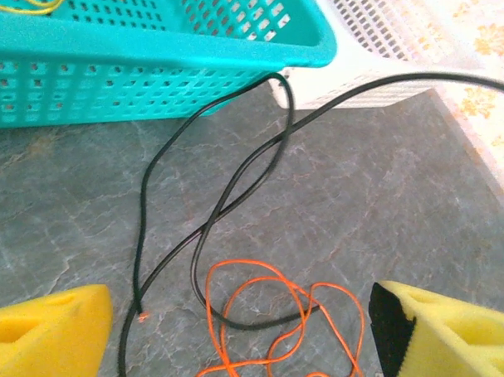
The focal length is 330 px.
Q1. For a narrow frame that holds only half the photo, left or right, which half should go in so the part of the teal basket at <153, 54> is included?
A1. left

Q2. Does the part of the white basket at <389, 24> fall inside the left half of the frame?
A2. no

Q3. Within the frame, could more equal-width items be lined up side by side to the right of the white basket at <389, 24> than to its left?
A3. no

